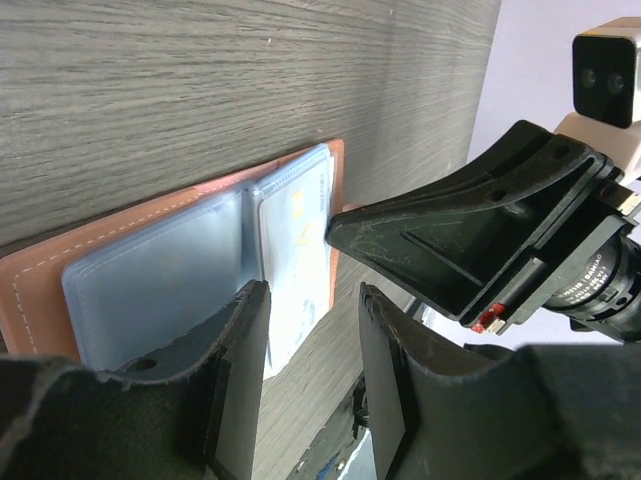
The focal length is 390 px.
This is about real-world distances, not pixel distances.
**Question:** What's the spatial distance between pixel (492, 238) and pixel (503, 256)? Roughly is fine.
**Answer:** Approx. 0.01m.

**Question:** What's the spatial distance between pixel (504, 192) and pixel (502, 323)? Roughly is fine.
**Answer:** Approx. 0.07m.

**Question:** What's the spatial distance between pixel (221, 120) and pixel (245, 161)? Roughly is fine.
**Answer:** Approx. 0.02m.

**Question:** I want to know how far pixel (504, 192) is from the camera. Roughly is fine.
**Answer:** Approx. 0.17m.

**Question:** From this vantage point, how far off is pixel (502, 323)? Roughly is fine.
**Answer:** Approx. 0.19m.

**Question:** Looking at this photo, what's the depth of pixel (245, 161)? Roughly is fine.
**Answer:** Approx. 0.14m.

